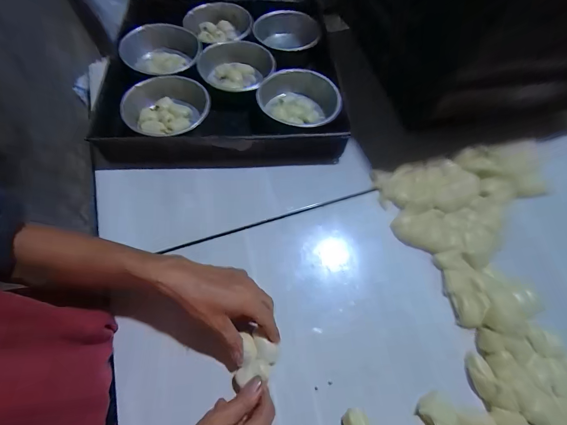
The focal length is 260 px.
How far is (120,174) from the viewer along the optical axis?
56.6cm

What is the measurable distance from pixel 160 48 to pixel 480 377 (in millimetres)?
843

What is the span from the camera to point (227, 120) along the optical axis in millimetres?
491

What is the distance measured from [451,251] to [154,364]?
0.489 metres

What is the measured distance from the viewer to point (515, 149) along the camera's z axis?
523 mm

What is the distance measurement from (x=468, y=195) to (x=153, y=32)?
73.4cm

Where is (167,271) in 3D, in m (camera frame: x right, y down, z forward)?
(-0.134, 0.068, 0.303)

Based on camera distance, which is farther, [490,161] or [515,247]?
[515,247]

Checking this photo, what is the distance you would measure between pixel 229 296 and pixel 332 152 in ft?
1.041

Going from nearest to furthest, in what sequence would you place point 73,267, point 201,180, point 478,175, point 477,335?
point 73,267 → point 477,335 → point 478,175 → point 201,180

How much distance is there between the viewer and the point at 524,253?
0.633 m

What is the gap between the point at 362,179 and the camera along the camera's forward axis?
0.597 metres

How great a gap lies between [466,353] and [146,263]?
44.7 centimetres

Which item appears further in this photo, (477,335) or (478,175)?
(478,175)

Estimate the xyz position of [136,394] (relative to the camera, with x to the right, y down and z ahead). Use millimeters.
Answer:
(-201, 249, 358)

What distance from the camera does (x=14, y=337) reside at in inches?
9.14

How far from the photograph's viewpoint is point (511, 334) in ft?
1.198

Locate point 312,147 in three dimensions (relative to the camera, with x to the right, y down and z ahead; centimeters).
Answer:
(5.3, -11.8, 47.8)

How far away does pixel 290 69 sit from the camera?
546 mm

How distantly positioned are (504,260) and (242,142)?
0.697m

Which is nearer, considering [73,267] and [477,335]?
[73,267]

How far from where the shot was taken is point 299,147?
0.476 meters

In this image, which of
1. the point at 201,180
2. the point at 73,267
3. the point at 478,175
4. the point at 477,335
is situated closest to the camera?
the point at 73,267
